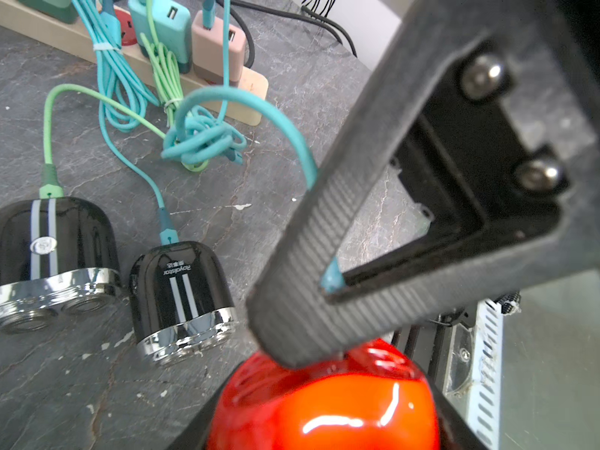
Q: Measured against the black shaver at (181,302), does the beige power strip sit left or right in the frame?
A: left
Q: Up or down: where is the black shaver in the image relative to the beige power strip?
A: down
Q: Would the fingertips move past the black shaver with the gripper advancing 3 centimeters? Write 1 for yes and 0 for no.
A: 0
